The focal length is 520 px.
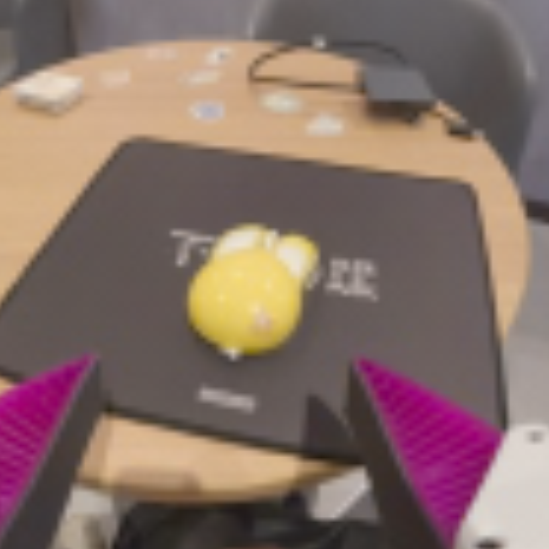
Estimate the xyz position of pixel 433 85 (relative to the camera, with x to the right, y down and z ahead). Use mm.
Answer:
(391, -436, 1139)

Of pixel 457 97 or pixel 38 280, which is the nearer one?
pixel 38 280

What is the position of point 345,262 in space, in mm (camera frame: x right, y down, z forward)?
(47, -7, 340)

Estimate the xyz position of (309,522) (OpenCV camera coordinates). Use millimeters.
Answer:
(68, 431, 815)

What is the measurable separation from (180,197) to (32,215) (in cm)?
11.4

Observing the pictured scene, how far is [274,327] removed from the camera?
27.3 cm

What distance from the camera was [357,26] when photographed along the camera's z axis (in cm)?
111.3

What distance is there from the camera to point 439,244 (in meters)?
0.35

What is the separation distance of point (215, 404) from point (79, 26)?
181.7 centimetres

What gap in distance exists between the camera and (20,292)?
11.85 inches

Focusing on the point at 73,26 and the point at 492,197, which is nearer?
the point at 492,197

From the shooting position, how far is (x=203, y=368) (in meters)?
0.28

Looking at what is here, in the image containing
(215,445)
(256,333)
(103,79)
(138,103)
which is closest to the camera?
(215,445)

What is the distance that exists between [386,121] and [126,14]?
1.43 m

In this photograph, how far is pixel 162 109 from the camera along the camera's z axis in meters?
0.48

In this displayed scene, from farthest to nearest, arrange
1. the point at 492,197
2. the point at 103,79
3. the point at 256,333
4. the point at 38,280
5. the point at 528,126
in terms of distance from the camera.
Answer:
1. the point at 528,126
2. the point at 103,79
3. the point at 492,197
4. the point at 38,280
5. the point at 256,333

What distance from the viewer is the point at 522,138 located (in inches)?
36.38

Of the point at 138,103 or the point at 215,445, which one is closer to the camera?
the point at 215,445

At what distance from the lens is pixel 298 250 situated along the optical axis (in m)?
0.31

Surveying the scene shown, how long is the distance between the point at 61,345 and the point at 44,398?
16.0 centimetres

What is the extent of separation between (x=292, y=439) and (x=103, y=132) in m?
0.33

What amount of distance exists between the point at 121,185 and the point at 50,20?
4.484ft

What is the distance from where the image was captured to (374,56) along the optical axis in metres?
1.12
